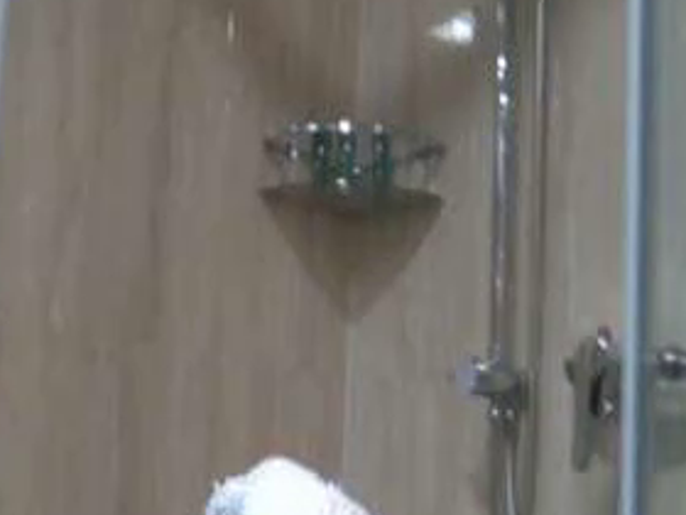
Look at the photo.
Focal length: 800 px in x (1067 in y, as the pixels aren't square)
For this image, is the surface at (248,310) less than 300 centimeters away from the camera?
Yep.

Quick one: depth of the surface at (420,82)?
Around 143 centimeters.

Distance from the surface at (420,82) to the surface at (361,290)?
Around 29 centimeters.

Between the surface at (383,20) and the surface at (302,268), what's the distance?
Around 38 centimeters.

